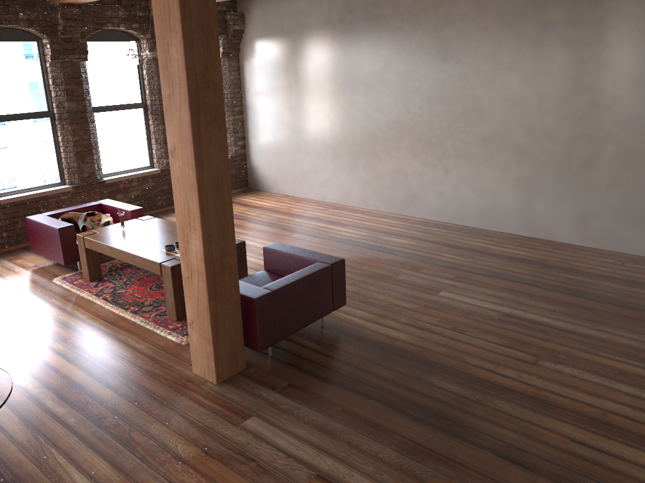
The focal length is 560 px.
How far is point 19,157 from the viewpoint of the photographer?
7.51m

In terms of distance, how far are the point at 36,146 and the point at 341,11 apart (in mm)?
4728

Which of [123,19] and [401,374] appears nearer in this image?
[401,374]

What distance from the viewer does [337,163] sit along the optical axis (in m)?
8.98

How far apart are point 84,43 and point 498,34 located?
5531 mm

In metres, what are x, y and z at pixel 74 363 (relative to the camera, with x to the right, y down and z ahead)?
(-2.00, 1.19, 4.50)

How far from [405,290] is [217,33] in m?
3.20

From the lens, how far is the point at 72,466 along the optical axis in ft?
10.9

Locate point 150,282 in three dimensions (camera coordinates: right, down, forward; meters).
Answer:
(-1.88, 0.72, 6.08)

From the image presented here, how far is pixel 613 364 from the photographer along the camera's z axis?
165 inches

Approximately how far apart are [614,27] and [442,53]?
2073mm

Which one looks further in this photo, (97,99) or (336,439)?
(97,99)

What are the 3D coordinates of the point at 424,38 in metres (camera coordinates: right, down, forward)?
(1.37, -2.38, 7.50)

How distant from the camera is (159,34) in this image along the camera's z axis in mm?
3597

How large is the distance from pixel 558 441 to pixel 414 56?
219 inches

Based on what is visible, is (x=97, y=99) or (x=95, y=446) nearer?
(x=95, y=446)

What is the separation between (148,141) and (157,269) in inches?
171

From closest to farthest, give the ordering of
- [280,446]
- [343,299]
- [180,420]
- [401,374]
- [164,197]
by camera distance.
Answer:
[280,446], [180,420], [401,374], [343,299], [164,197]

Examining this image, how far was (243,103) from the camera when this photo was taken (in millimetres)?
10096

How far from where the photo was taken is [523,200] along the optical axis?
23.4 feet

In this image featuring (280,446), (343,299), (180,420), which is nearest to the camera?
(280,446)

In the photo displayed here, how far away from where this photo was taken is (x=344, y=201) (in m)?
9.06

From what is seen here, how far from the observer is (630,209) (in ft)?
20.8
